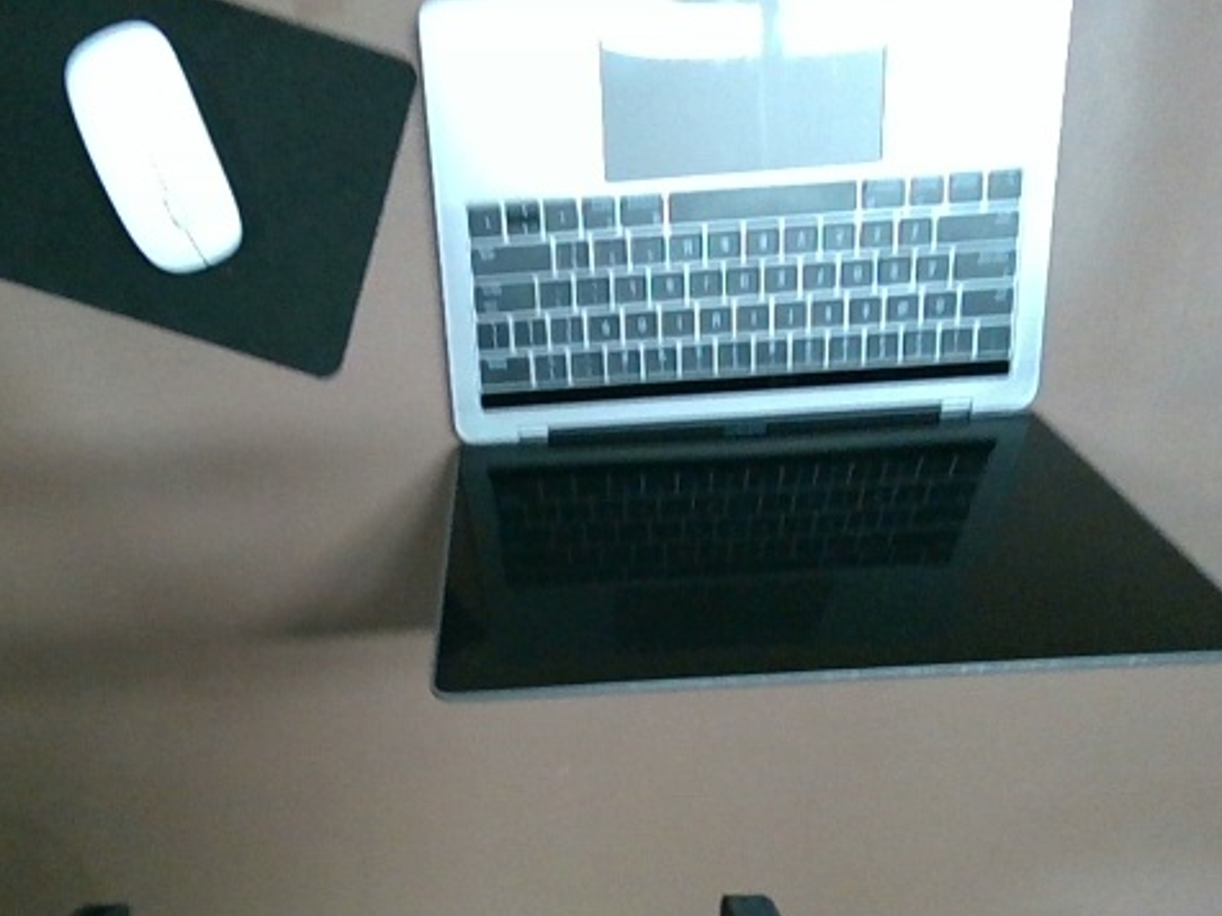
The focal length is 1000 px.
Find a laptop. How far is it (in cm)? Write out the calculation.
Pixel: (747, 207)
Endpoints: (449, 345), (1045, 302)
Apparent span = sqrt((1045 - 449)^2 + (345 - 302)^2) = 598 px
Real span ≈ 30.1 cm
Distance from the camera = focal length * real span / apparent span = 1000 * 30.1 / 598 = 50.3 cm
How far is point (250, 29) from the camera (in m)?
0.474
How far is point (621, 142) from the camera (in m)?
0.480
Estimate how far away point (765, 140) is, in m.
0.478
